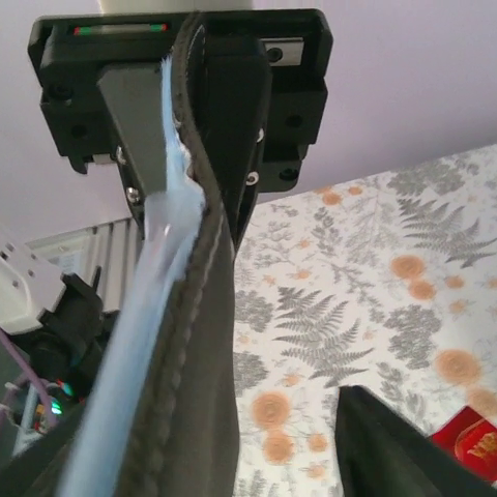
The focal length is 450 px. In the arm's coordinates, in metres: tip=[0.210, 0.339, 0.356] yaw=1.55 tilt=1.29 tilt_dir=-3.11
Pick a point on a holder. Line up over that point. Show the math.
Holder: at (186, 352)
Going straight down, the gripper lands at: (236, 410)
Gap right in the image ≈ 0.003 m
Gap up in the image ≈ -0.016 m, ignoring height (the point only appears above the landing spot because of the viewpoint)
Image right, in the arm's axes = (cos(yaw), sin(yaw)) = (cos(1.55), sin(1.55)) = (0.021, 1.000)
Image up, in the arm's axes = (-sin(yaw), cos(yaw)) = (-1.000, 0.021)
Move = gap right · image right + gap up · image up = 0.003 · (0.021, 1.000) + (-0.016) · (-1.000, 0.021) = (0.016, 0.003) m
Target = tip + move = (0.210, 0.339) + (0.016, 0.003) = (0.226, 0.342) m
Length of the move = √(0.016² + 0.003²) = 0.016 m
Already lined up (within 0.02 m)? 0.016 < 0.02, so yes
